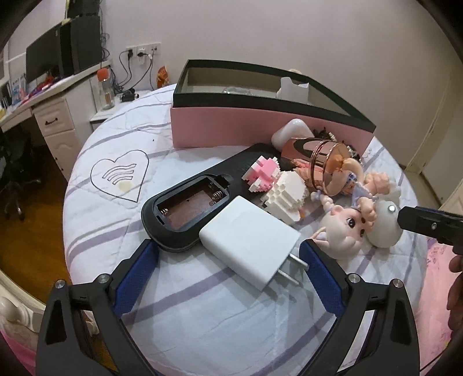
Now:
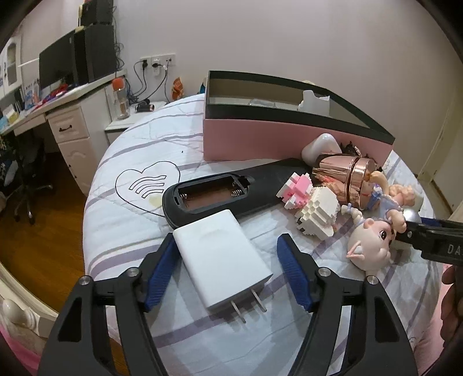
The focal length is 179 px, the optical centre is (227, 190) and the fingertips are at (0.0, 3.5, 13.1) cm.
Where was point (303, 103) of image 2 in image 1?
[281, 91]
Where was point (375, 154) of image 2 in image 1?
[353, 142]
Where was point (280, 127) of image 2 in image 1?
[249, 113]
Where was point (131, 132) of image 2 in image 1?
[109, 123]
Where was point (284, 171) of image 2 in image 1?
[253, 156]
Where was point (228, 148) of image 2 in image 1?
[197, 135]
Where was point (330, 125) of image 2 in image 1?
[303, 111]
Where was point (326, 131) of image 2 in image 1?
[297, 117]
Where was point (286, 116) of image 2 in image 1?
[257, 103]
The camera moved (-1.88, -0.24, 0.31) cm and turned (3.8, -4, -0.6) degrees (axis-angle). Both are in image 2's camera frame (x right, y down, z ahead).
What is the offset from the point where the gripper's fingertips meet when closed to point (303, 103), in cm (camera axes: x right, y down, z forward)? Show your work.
Match in image 1: (281, 91)
Lens distortion: too large to triangulate
Estimated depth ~ 25.9 cm
Right of the camera ~ 13.1 cm
Down from the camera ~ -14.7 cm
Offset = (right, down, depth) - fingertips = (13.1, -14.7, 25.9) - (0.0, 3.5, 13.1) = (13.1, -18.2, 12.8) cm
Between the fingers? no
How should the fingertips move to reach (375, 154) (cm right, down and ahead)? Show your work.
Match in image 1: (353, 142)
Lens distortion: too large to triangulate
Estimated depth ~ 19.0 cm
Right of the camera ~ 21.6 cm
Down from the camera ~ -5.2 cm
Offset = (right, down, depth) - fingertips = (21.6, -5.2, 19.0) - (0.0, 3.5, 13.1) = (21.6, -8.7, 5.9) cm
Between the fingers? no
